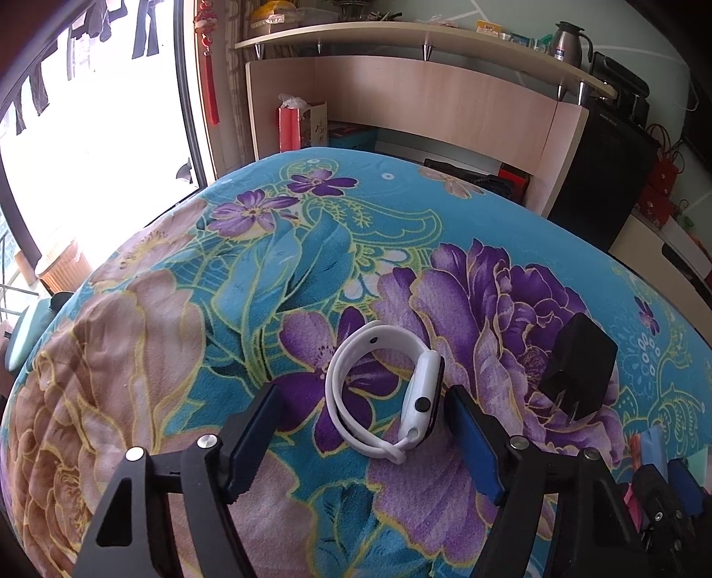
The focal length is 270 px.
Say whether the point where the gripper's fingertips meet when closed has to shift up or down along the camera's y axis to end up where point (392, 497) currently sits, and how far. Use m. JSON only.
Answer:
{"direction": "down", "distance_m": 0.042}

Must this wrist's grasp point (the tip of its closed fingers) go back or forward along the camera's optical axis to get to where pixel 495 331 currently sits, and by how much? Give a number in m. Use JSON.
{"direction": "forward", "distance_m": 0.020}

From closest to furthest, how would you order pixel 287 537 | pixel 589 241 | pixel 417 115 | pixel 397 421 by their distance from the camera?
1. pixel 287 537
2. pixel 397 421
3. pixel 589 241
4. pixel 417 115

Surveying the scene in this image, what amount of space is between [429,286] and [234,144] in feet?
4.35

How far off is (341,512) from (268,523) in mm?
31

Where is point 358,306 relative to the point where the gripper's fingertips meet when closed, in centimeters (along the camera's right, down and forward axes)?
(-0.1, -3.9, 2.1)

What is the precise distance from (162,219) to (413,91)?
1249 mm

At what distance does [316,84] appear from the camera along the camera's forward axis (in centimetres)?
104.8

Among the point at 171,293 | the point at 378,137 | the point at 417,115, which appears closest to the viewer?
the point at 171,293

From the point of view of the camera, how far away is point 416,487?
9.9 cm

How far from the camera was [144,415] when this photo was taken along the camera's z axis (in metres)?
0.10

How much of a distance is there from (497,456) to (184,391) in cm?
13.3

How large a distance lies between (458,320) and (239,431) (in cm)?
12.6

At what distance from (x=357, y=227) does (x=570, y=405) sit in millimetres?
187

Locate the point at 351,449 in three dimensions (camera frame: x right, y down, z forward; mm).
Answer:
(-4, 59, 108)

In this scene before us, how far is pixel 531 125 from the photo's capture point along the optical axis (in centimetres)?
77.7

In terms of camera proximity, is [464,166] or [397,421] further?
[464,166]

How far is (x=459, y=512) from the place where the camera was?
90 millimetres

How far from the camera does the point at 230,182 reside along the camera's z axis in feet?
0.80

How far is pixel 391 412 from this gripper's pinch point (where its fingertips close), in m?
0.02

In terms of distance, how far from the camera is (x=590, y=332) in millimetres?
122

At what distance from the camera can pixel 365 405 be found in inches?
4.72

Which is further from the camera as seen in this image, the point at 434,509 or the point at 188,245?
the point at 188,245

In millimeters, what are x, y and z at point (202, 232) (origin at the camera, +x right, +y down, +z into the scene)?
(-123, -63, 180)

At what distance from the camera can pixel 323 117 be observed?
3.176 feet

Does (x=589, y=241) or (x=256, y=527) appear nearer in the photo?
(x=256, y=527)

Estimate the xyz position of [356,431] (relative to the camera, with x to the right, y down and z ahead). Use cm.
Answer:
(-0.2, 4.4, 9.6)
